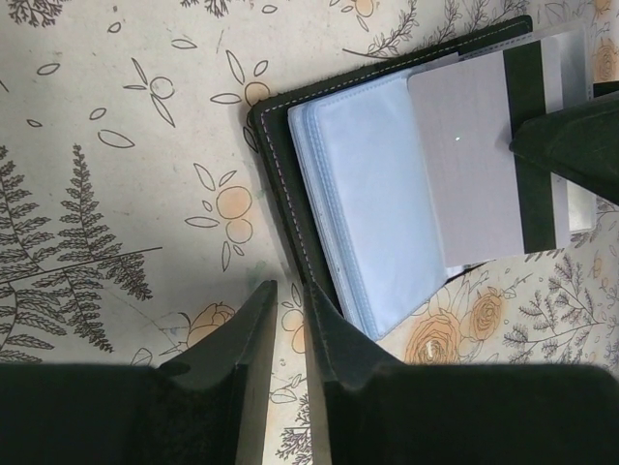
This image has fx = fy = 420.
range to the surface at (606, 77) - 26.1 cm
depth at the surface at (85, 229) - 11.6 cm
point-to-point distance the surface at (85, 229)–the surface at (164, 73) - 5.1 cm
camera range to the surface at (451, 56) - 17.4 cm
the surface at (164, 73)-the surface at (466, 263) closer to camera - the surface at (164, 73)
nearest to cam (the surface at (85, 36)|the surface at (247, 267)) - the surface at (85, 36)
